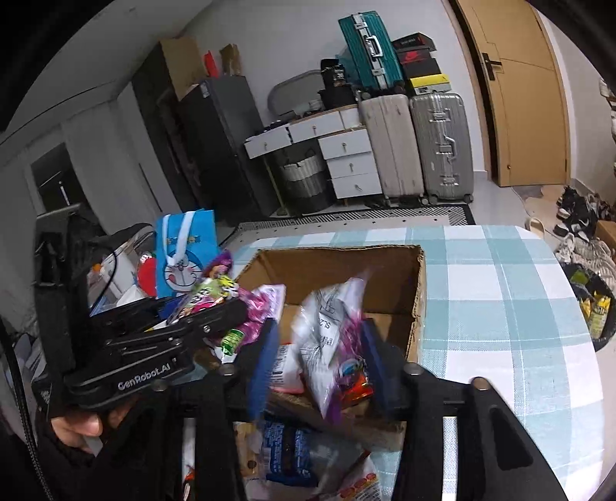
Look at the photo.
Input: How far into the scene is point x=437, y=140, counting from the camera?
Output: 1.31 metres
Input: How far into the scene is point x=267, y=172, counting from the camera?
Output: 2.19 metres
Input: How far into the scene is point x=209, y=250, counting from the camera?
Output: 0.62 metres
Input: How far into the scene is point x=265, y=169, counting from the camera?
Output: 2.18 metres
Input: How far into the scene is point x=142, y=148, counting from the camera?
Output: 2.37 metres
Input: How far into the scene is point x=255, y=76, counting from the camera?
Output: 1.83 metres
